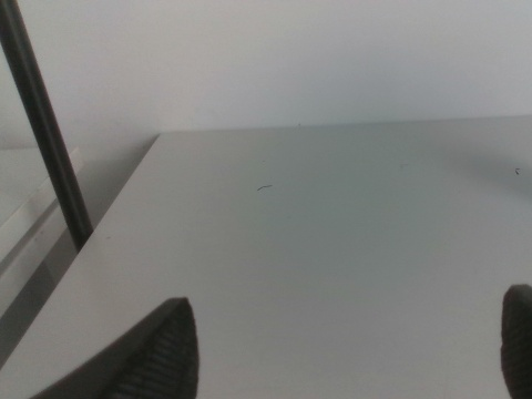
Input: How far left or right should I steer the arm to line up with the dark pole at (43, 122)?
Output: 0.243 metres left, approximately.
Input: What distance separates the dark pole at (43, 122) from the camera?
Output: About 0.412 metres from the camera.
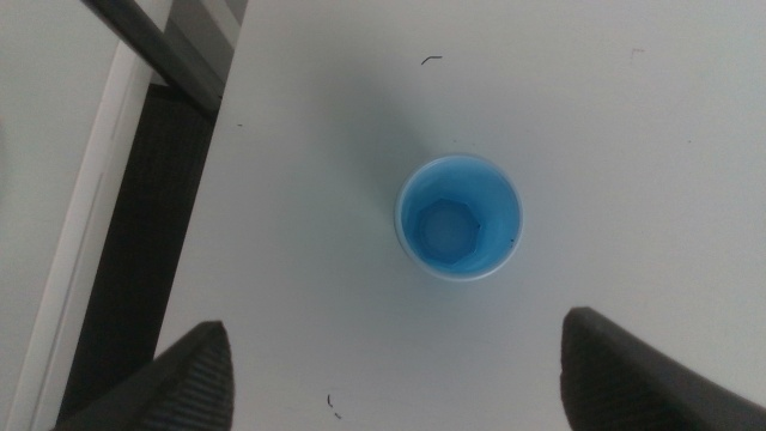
Input: How far left or right should I steer the arm to line up with the cup at (461, 216)?
Output: 0.052 metres right, approximately.
Input: What distance separates the cup at (461, 216) from the camera?
Output: About 0.382 metres from the camera.
